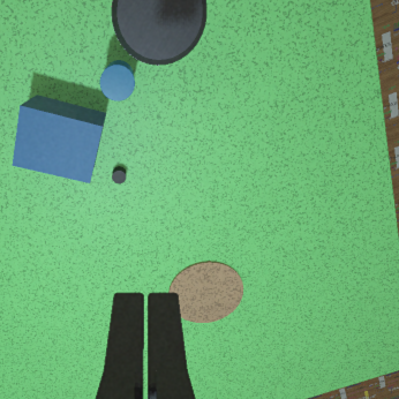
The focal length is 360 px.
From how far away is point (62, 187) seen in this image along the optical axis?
1.309ft

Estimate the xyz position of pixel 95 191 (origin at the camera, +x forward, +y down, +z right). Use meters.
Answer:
(0.408, -0.010, -0.124)

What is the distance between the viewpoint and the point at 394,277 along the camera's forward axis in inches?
21.45

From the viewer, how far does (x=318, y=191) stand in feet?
1.52

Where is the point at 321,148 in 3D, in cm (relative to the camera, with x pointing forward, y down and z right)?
(44.0, -6.0, 13.8)

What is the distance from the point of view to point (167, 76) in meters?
0.37

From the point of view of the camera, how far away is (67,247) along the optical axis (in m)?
0.43

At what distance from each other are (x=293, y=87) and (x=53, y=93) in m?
0.26

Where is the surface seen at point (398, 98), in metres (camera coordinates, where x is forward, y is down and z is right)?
(1.364, -0.354, 0.684)

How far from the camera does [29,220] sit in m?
0.41

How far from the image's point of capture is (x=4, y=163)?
1.227ft

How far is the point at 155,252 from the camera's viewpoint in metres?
0.46

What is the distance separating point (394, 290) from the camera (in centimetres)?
55.5
